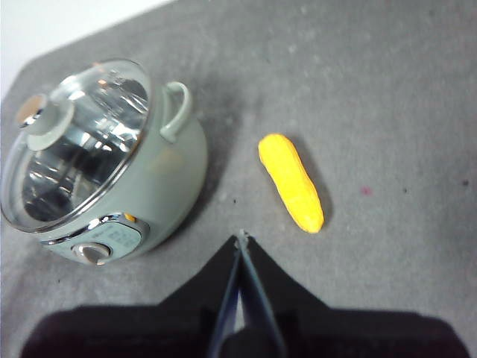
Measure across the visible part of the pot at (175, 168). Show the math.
True span: about 23.6 cm
Opposite edges: (63, 257), (143, 72)
Apparent span = sqrt((143 - 63)^2 + (257 - 72)^2) = 202 px
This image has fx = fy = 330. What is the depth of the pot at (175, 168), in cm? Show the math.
Distance from the camera = focal length * true span / apparent span = 330 * 23.6 / 202 = 38.6 cm
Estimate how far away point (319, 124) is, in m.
0.427
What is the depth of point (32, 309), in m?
0.506
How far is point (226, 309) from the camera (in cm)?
8.9
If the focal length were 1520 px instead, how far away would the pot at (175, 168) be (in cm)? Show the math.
Distance from the camera = focal length * true span / apparent span = 1520 * 23.6 / 202 = 177.6 cm
